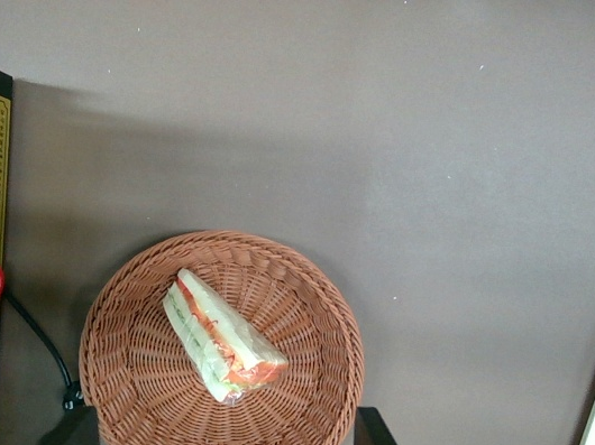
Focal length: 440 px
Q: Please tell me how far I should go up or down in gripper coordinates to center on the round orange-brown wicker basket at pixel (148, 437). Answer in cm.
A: Shift 18.1 cm down.
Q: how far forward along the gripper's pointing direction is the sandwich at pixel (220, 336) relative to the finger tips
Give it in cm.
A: 22.0 cm along the approach axis.
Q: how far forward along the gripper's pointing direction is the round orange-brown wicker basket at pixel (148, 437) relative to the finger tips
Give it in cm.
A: 29.5 cm along the approach axis.
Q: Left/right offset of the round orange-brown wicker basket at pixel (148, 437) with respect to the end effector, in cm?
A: My estimate is 11.3 cm left.
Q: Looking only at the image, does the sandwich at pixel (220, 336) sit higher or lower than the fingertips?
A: The sandwich at pixel (220, 336) is higher in the image.
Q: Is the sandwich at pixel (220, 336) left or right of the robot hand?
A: The sandwich at pixel (220, 336)? left.
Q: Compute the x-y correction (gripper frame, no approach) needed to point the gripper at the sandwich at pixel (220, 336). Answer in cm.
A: It's 2.4 cm left and 4.0 cm down.
